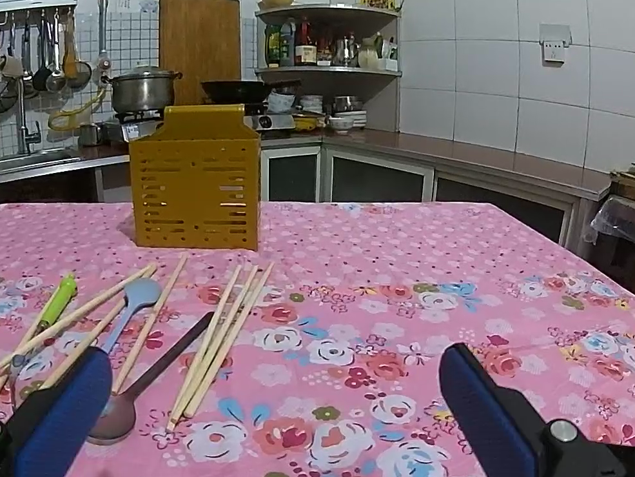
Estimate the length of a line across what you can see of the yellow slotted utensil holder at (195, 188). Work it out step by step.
Actual size ≈ 15.4 cm
Edges: (129, 177), (260, 177)
Apparent size = 260 - 129 = 131 px
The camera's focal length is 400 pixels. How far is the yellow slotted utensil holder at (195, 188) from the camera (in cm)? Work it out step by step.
Distance = focal length × actual size / apparent size = 400 × 15.4 / 131 = 47.0 cm
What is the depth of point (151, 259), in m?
0.433
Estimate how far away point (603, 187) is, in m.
0.832
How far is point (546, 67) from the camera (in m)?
1.224
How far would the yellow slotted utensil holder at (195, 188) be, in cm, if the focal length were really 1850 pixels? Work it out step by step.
Distance = focal length × actual size / apparent size = 1850 × 15.4 / 131 = 217.5 cm
